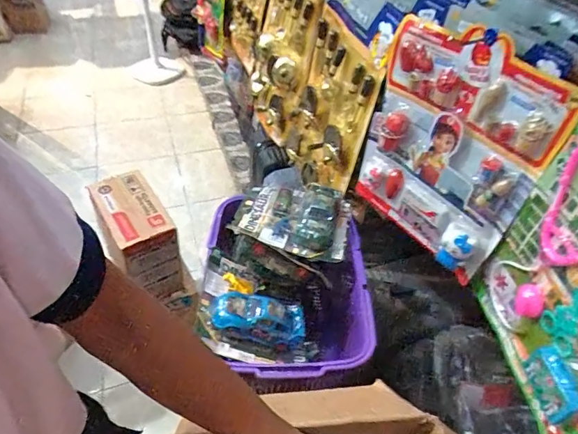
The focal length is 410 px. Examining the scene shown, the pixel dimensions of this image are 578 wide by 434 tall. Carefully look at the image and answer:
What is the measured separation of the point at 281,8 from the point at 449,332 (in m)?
0.945

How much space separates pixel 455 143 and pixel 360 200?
414mm

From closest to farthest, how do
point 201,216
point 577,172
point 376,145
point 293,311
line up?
1. point 577,172
2. point 293,311
3. point 376,145
4. point 201,216

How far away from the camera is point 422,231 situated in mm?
781

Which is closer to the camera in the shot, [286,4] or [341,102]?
[341,102]

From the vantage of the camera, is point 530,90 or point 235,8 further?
point 235,8

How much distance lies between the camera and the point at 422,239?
79.4 cm

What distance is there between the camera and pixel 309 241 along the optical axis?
0.764m

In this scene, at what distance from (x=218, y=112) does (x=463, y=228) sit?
2.159 metres

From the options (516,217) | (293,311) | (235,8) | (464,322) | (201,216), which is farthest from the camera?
(201,216)

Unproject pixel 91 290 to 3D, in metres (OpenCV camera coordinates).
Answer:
(-0.147, 0.055, 0.304)

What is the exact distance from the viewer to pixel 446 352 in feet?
3.164

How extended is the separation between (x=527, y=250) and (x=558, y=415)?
220mm

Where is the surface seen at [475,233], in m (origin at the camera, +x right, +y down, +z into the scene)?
(0.311, 0.028, 0.675)

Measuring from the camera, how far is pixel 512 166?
22.75 inches

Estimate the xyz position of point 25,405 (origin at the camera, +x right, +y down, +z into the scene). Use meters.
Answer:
(-0.176, 0.126, 0.273)

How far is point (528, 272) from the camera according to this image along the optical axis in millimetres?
592

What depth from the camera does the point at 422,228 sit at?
777 mm

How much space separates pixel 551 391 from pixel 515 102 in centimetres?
38.8

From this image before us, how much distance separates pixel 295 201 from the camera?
851 mm

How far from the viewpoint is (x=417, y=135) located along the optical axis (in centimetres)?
70.7

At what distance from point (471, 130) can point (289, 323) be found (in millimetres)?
419
